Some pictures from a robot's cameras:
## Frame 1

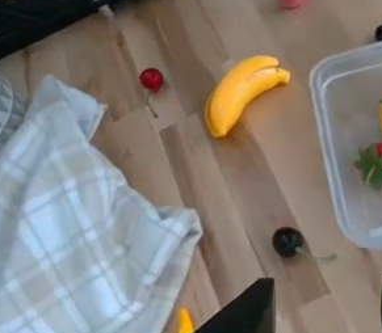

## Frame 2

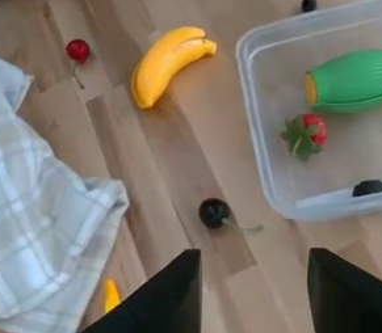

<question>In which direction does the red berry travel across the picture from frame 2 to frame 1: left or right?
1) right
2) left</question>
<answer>1</answer>
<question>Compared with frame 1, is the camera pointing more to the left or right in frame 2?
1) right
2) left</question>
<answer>1</answer>
